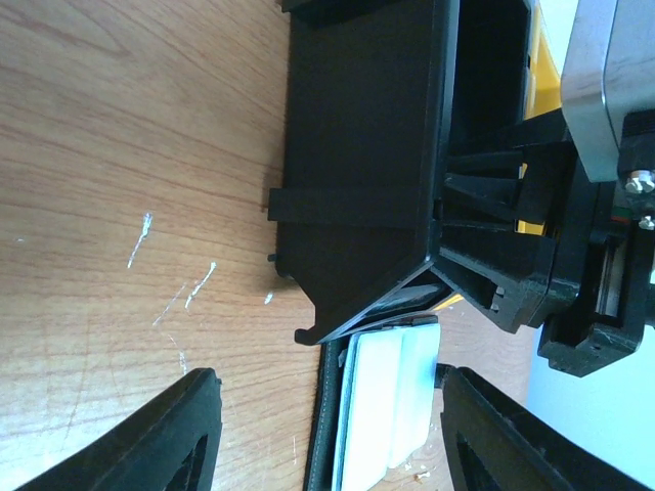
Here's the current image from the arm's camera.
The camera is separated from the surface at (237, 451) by 176 mm.
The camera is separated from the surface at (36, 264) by 111 mm.
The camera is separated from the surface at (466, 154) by 178 mm.
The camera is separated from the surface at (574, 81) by 94 mm.
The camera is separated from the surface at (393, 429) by 271 mm.
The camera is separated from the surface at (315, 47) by 169 mm.
